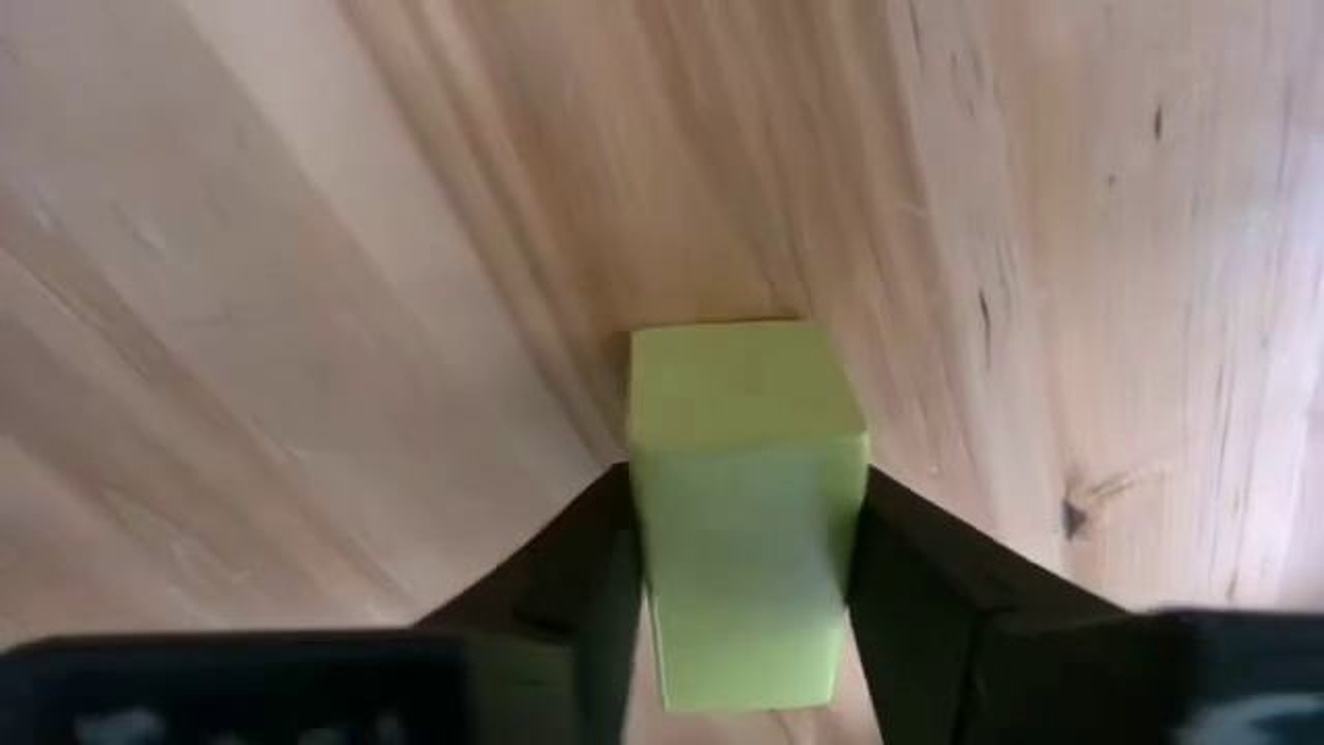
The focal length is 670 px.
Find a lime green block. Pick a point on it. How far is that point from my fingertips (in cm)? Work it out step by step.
Where the fingertips would meet: pixel (739, 489), depth ≈ 10.9 cm
Lime green block: pixel (747, 423), depth ≈ 8.4 cm
Forward = object depth - fingertip depth = 8.4 - 10.9 = -2.5 cm
Right of the fingertips ≈ -0.1 cm
Down from the fingertips ≈ -1.3 cm
Straight-line distance = √(forward² + right² + down²) = √((-2.5)² + (-0.1)² + (-1.3)²) = 2.8 cm
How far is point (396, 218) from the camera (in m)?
0.098
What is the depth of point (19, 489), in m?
0.120
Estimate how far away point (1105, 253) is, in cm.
11.0
